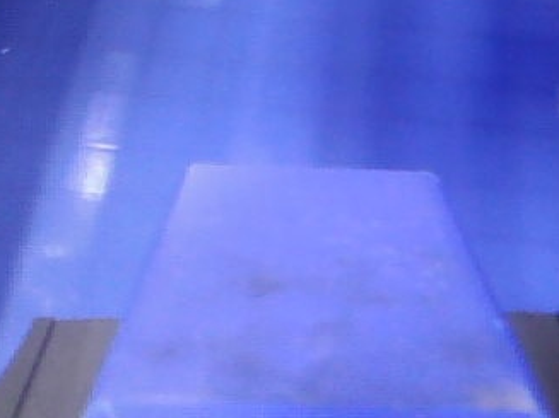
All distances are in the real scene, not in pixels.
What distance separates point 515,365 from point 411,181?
0.145 ft

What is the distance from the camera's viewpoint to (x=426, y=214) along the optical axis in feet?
0.355

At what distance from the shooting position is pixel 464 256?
0.325ft

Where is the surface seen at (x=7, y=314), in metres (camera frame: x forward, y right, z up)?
(0.371, -0.116, -0.045)

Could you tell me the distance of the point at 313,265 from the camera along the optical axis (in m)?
0.096

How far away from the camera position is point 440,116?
424 mm

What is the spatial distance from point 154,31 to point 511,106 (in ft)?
0.631

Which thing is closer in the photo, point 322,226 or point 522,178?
point 322,226

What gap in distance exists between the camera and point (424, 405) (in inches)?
2.90

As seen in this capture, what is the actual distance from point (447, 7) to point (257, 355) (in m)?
0.412

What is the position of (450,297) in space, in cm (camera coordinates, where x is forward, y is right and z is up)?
(8.9, 1.8, -0.9)

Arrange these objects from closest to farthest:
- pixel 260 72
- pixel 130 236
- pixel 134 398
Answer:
pixel 134 398 → pixel 130 236 → pixel 260 72

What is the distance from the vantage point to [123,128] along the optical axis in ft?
1.375

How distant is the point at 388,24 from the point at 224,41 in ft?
0.296

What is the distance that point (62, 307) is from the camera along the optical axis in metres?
0.372

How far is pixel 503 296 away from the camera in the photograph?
1.231 ft

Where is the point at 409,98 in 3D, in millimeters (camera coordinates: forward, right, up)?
(430, 67, 57)

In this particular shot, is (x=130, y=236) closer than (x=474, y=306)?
No

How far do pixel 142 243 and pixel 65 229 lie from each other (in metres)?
0.036

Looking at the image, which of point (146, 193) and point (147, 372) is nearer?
point (147, 372)

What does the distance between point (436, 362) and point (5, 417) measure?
44 millimetres

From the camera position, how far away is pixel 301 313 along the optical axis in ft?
0.284

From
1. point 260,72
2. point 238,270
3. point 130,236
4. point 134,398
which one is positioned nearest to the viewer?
point 134,398
